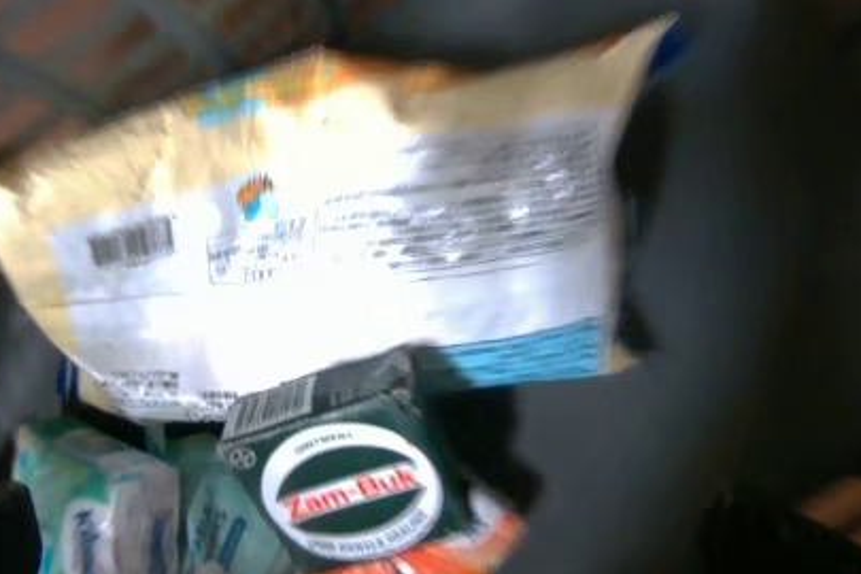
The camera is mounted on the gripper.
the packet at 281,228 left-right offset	left 2.5 centimeters
